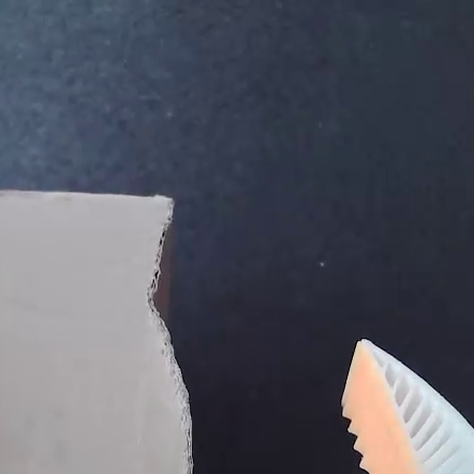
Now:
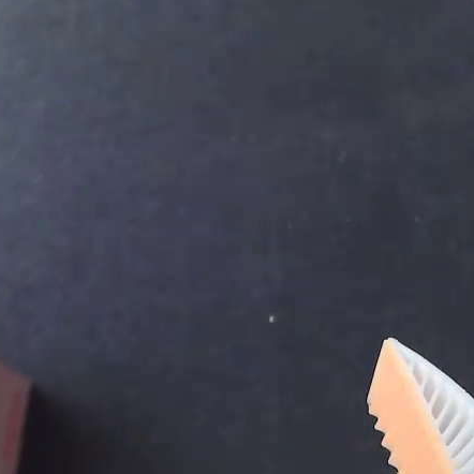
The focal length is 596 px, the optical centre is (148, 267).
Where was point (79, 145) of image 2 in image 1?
[388, 226]
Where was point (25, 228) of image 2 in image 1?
[290, 344]
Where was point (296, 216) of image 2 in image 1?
out of view
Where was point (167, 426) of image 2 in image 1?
out of view
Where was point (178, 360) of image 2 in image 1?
out of view
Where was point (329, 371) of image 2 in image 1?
out of view
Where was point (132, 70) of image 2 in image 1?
[468, 116]
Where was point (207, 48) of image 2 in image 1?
out of view
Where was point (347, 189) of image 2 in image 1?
out of view
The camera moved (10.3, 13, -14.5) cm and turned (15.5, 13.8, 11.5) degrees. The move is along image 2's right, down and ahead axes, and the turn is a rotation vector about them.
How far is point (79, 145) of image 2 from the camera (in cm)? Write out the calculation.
Same point in image 1: (388, 226)
Lens distortion: too large to triangulate
Depth ≈ 43.1 cm
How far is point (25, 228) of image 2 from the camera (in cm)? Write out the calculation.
Same point in image 1: (290, 344)
Lens distortion: too large to triangulate
Depth ≈ 41.0 cm
